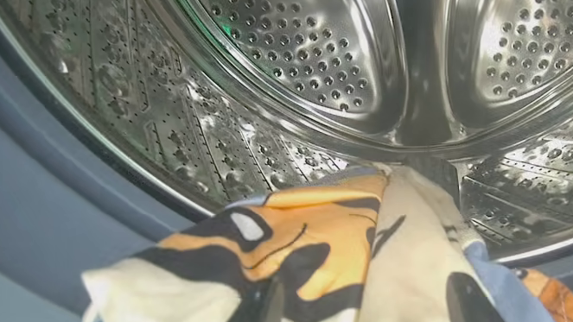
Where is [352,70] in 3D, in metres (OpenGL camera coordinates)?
(0.068, 0.093, -0.446)

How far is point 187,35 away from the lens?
17.46 inches

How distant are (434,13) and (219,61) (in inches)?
8.40

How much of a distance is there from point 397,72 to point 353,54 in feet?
0.160

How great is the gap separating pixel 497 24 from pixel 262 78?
0.238 m

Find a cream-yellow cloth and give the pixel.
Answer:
(308,238)

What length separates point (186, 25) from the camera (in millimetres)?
442

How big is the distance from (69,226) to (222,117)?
0.824ft

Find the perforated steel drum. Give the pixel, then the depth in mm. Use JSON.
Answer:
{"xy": [272, 14], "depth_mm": 434}

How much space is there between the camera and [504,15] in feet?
1.261

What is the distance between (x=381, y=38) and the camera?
0.429 meters

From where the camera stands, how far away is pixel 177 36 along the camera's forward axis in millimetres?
434

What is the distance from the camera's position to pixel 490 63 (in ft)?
1.309

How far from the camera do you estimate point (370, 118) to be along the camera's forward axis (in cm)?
46.2

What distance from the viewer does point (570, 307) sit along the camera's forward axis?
0.120 metres

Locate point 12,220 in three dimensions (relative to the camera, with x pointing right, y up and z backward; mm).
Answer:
(-91, -21, -158)
